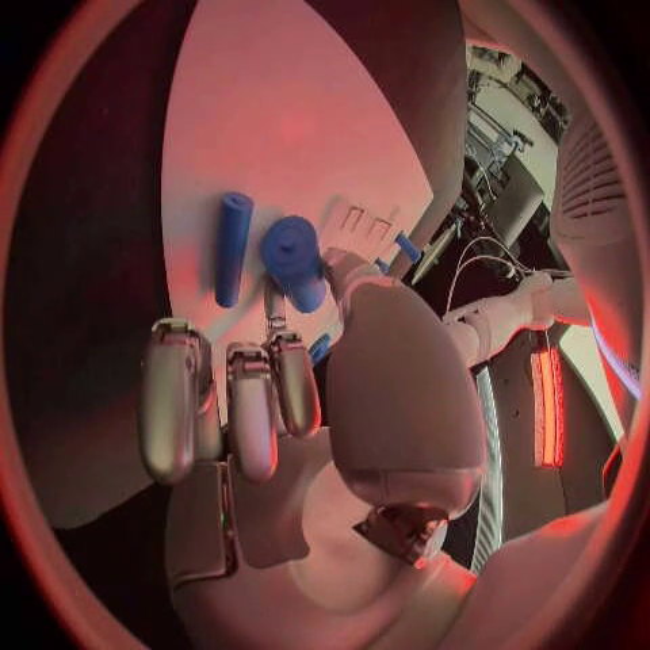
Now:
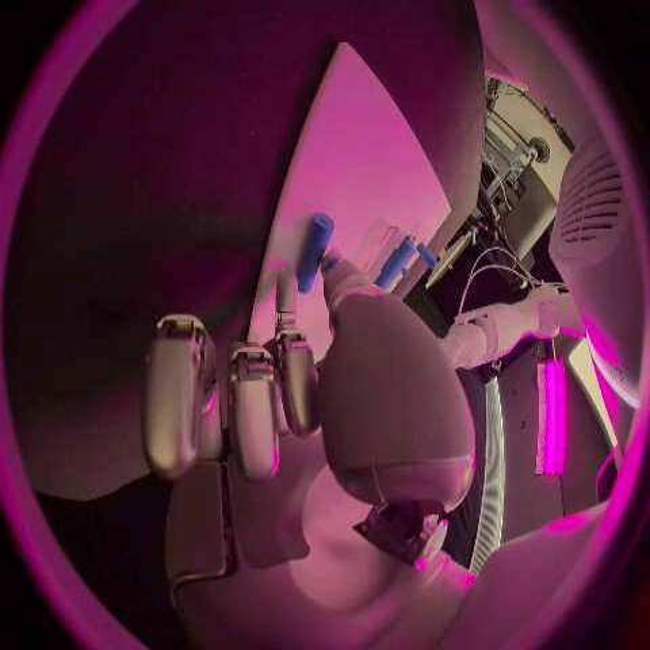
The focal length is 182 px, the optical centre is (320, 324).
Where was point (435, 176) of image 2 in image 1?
[411, 147]
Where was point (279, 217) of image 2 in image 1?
[168, 207]
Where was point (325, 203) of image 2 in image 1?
[238, 178]
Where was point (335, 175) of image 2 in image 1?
[244, 134]
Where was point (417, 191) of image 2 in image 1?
[389, 164]
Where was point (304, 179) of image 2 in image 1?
[192, 146]
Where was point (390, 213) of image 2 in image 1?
[353, 191]
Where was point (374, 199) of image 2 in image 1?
[323, 170]
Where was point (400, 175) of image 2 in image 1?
[359, 137]
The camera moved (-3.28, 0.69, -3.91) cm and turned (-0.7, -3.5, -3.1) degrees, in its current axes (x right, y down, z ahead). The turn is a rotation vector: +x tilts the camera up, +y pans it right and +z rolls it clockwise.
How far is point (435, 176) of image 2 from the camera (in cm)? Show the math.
Same point in image 1: (411, 147)
Lens distortion: too large to triangulate
Depth by eye: about 16.2 cm
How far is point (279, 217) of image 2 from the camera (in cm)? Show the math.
Same point in image 1: (168, 207)
Lens distortion: too large to triangulate
Depth by eye: about 9.5 cm
